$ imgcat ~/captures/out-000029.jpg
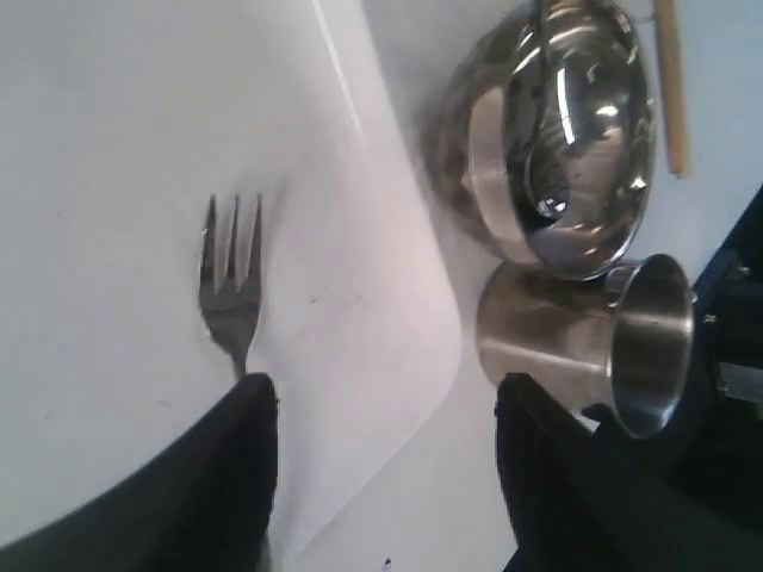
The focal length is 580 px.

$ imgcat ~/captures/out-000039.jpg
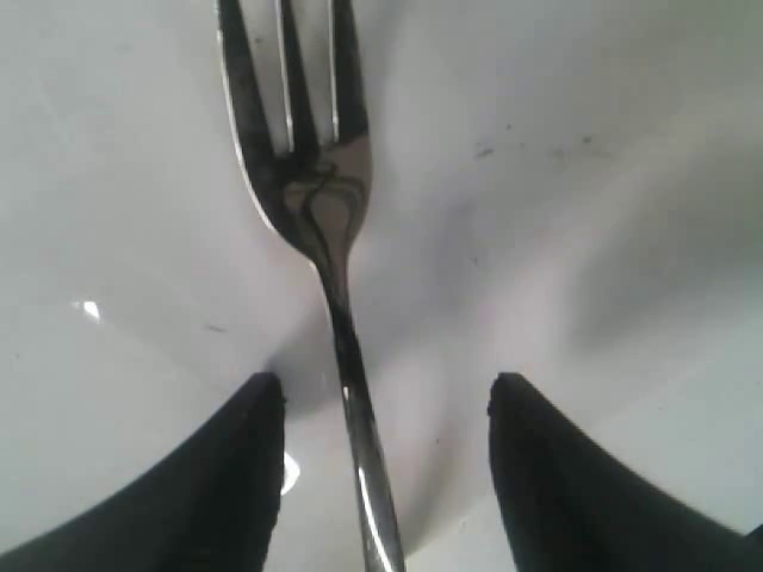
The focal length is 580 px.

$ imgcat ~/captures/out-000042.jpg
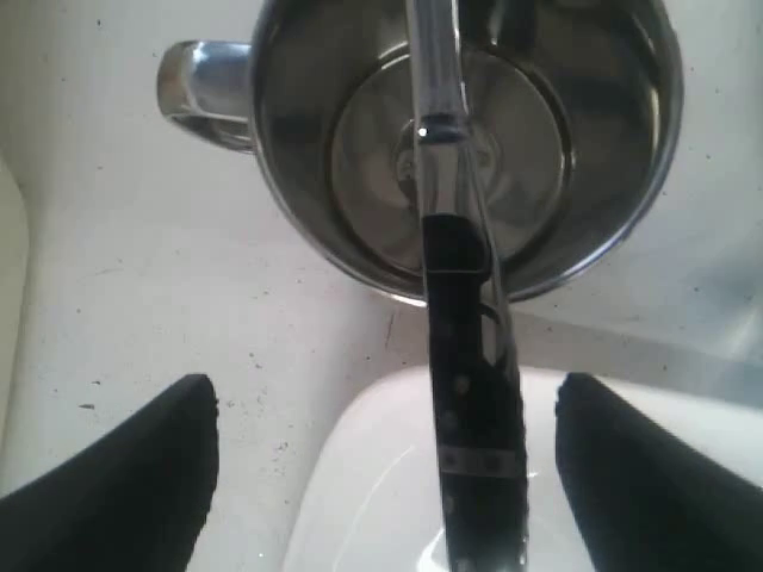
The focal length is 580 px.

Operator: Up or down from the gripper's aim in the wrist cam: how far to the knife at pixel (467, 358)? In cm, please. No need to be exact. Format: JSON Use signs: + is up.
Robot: {"up_cm": 2}
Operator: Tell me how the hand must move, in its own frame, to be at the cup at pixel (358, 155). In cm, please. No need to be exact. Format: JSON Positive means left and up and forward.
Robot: {"left_cm": 1, "up_cm": 4, "forward_cm": 9}
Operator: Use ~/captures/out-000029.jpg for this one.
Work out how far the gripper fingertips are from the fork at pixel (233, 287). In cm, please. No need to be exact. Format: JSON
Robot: {"result_cm": 10}
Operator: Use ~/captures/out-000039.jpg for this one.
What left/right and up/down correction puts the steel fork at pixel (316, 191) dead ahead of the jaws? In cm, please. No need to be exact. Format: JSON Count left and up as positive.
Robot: {"left_cm": 1, "up_cm": 5}
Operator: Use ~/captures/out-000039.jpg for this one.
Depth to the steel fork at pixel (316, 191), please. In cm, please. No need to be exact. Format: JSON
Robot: {"result_cm": 11}
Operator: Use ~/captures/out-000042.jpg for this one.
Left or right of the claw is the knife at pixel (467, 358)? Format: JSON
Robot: {"result": "right"}
